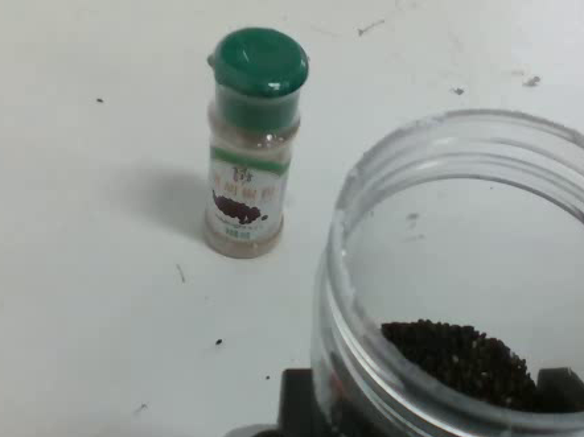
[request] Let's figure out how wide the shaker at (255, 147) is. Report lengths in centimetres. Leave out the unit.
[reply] 3.4
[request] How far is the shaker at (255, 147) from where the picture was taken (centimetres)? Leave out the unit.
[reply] 32.1
